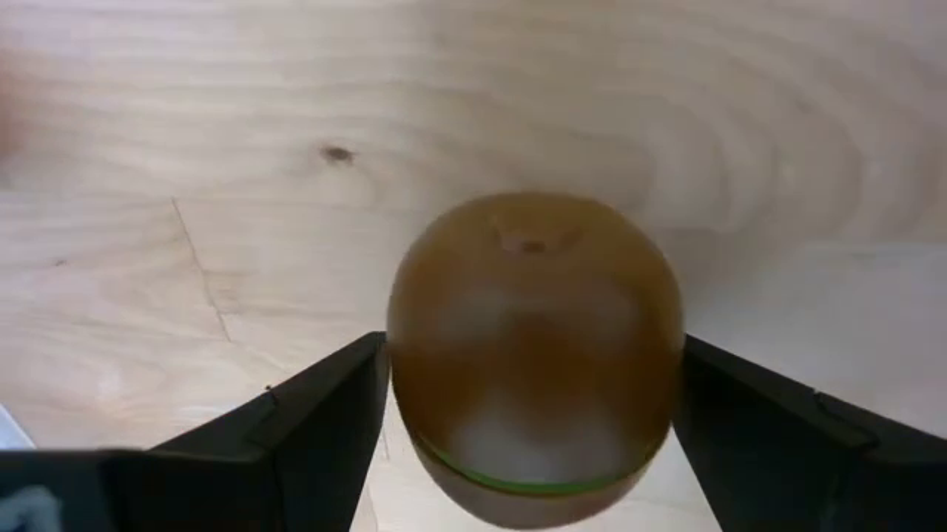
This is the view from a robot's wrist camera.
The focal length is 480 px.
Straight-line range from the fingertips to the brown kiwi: 3.3 cm.
